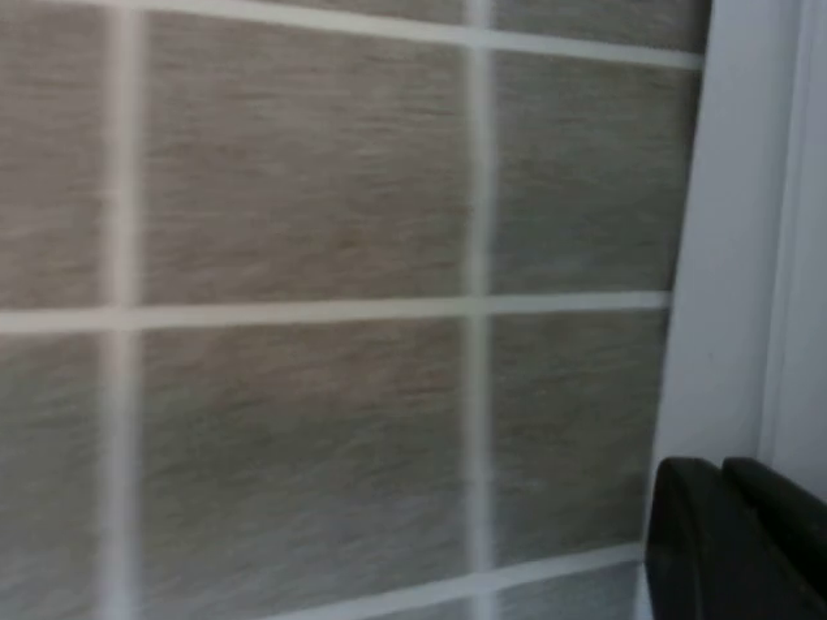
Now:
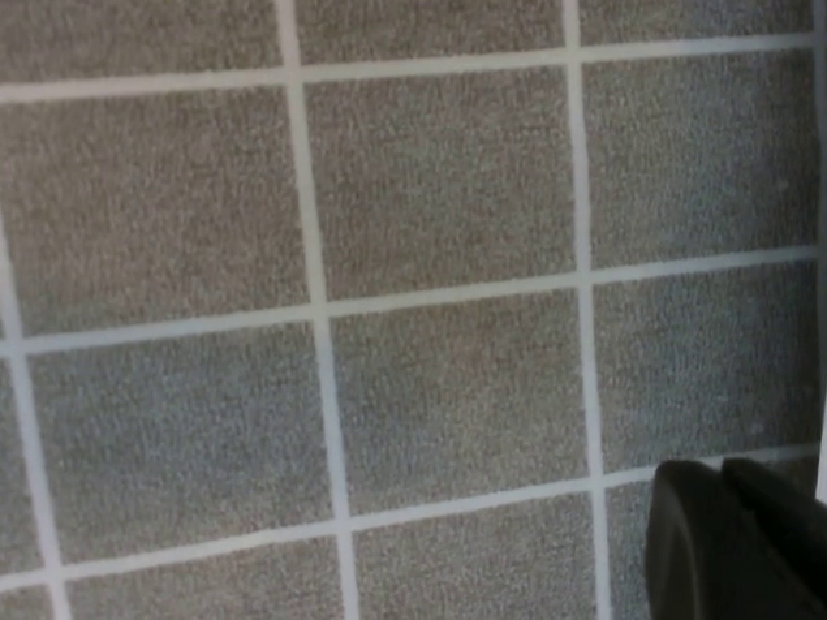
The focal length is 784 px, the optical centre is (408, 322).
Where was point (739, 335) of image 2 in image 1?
[648, 392]
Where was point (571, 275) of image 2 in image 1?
[462, 300]
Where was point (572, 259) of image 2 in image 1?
[464, 280]
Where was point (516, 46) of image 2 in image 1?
[416, 15]
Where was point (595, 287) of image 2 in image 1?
[490, 317]
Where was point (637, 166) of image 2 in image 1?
[545, 178]
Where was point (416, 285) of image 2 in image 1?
[265, 295]
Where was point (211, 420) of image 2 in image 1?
out of view
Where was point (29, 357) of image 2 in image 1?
out of view
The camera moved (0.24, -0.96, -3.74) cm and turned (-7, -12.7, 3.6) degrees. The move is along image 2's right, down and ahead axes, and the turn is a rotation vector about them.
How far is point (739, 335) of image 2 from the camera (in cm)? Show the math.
Same point in image 1: (648, 392)
Lens distortion: small
With the camera's turn undone = (648, 392) rotated by (7, 12.7, -3.6) degrees = (856, 275)
Parallax in x = 856 - 739 = 117 px
Pixels from centre = 856 - 408 = 448 px
Depth = (focal length * move right - pixels from centre * move ahead) / parallax = (784 * 0.24 - 448 * (-3.74)) / 117 = (188.16 - (-1675.52)) / 117 = 1863.68 / 117 = 15.9 cm
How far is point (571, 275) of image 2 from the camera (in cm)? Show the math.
Same point in image 1: (462, 300)
Lens distortion: small
With the camera's turn undone = (462, 300) rotated by (7, 12.7, -3.6) degrees = (639, 191)
Parallax in y = 191 - 275 = -84 px
Pixels from centre = 191 - 322 = -131 px
Depth = (focal length * move down - pixels from centre * move ahead) / parallax = (784 * (-0.96) - (-131) * (-3.74)) / (-84) = (-752.64 - 489.94) / (-84) = -1242.58 / (-84) = 14.8 cm
